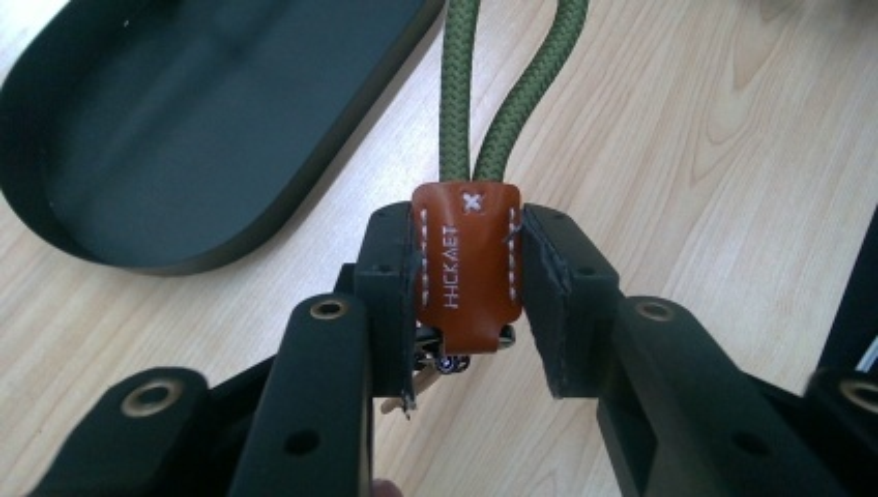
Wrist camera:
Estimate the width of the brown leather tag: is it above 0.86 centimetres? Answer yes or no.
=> yes
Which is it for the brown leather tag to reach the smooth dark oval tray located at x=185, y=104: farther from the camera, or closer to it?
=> farther
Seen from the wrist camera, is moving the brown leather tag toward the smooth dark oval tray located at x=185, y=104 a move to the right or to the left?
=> left
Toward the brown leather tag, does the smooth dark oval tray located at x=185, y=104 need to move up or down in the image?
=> down
